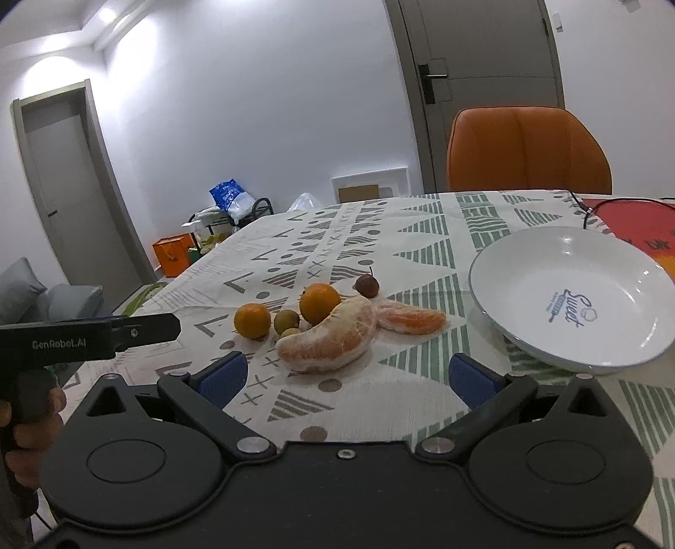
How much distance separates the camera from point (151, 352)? Its depth is about 31.9 cm.
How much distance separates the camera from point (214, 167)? Its depth is about 200.5 cm.
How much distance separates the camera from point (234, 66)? Its depth is about 158.0 cm.
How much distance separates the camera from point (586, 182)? Its depth is about 62.5 cm.
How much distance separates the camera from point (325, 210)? Its depth is about 63.2 cm.
